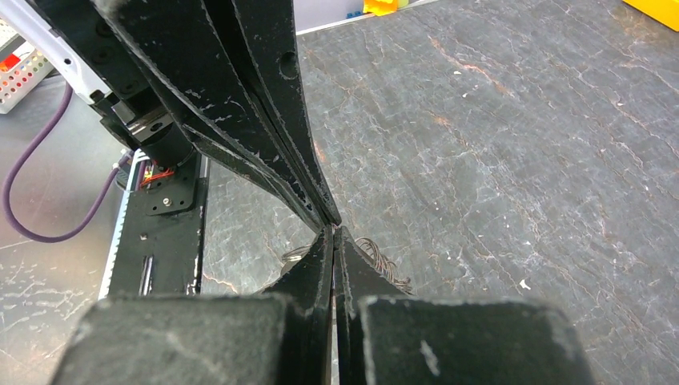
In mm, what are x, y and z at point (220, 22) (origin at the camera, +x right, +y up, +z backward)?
(-34, 49, -99)

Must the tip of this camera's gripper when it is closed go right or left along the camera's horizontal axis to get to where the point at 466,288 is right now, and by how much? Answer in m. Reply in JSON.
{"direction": "right", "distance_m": 0.133}

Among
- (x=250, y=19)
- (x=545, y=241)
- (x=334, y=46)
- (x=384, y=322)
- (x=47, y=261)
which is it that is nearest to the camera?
(x=384, y=322)

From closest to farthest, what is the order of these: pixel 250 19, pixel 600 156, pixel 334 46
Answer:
1. pixel 250 19
2. pixel 600 156
3. pixel 334 46

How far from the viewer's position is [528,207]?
38.5cm

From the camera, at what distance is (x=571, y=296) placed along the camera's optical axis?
33.2 centimetres

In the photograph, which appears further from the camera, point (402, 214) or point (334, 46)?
point (334, 46)

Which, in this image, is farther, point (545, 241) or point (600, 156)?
point (600, 156)

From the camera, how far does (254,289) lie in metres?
0.39

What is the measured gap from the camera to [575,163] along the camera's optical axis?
15.81 inches

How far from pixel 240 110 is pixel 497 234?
0.34m

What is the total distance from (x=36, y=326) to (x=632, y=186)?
2.324 ft

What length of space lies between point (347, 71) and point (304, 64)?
0.08 metres

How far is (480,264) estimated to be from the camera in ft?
1.19

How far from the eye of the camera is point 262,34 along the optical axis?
0.341 feet

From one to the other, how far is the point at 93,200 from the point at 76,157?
0.11 metres

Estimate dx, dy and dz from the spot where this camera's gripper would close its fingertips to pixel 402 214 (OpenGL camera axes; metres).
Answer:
(0.078, -0.008, -0.258)

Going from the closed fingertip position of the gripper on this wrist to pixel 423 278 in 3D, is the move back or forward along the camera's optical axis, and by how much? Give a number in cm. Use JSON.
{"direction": "forward", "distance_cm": 21.7}

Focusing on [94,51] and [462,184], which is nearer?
[94,51]

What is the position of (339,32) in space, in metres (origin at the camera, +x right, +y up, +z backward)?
(0.002, 0.284, -0.609)

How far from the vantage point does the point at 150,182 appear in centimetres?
49.1

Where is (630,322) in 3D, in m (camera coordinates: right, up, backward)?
(0.267, -0.118, -0.313)

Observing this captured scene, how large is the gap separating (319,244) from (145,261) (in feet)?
1.30

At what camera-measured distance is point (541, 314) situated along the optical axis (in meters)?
0.03

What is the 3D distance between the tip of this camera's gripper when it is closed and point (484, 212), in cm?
29.4

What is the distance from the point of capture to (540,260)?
354 millimetres

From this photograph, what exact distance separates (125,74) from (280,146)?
5.6cm
